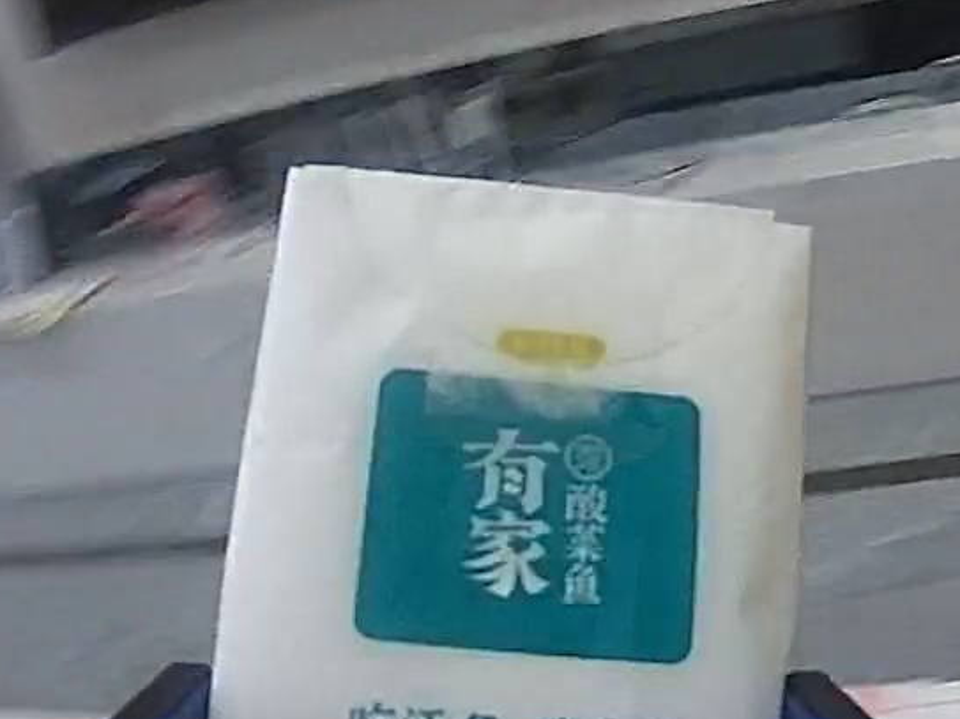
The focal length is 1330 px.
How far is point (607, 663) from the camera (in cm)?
13.4
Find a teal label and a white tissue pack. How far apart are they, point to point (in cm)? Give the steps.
Teal label: pixel (525, 518), depth: about 13.8 cm
White tissue pack: pixel (506, 613), depth: about 13.5 cm
Difference across the image: about 1.0 cm
Depth difference = 13.8 - 13.5 = 0.3 cm
Total distance = sqrt(difference across the image^2 + depth difference^2) = sqrt(1.0^2 + 0.3^2) = 1.0 cm
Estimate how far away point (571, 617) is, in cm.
13.5
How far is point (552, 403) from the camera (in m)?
0.14
